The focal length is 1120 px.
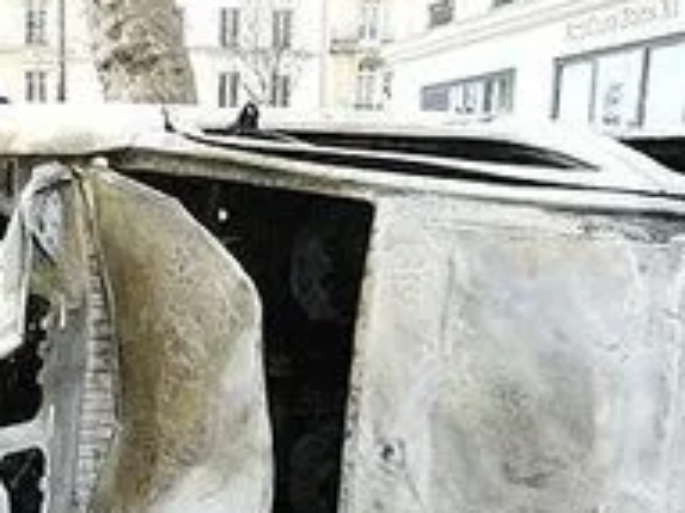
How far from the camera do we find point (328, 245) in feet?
13.7

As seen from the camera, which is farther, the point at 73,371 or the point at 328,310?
the point at 328,310

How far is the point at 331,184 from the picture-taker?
294 cm

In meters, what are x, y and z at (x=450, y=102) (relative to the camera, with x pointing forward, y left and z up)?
(22.61, -1.89, 2.92)

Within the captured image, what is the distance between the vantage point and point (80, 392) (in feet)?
9.76

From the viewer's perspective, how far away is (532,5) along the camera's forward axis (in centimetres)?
1944

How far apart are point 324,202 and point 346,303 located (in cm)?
37

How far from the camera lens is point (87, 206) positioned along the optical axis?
9.68ft

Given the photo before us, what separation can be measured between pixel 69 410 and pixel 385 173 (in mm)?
1051

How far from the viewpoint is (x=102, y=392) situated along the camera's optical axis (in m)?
2.99

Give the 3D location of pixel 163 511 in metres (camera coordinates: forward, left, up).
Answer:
(3.03, 0.50, -0.71)

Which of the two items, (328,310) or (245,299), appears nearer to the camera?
(245,299)

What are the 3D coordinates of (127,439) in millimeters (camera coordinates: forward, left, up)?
(3011, 597, -505)

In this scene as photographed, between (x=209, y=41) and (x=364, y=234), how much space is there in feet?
167

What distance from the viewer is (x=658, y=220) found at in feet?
9.93

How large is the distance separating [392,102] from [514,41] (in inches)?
258

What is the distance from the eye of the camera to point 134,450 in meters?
3.02

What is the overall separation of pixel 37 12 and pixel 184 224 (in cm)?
5113

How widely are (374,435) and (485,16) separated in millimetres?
18740

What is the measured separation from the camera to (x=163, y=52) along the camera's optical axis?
333 inches
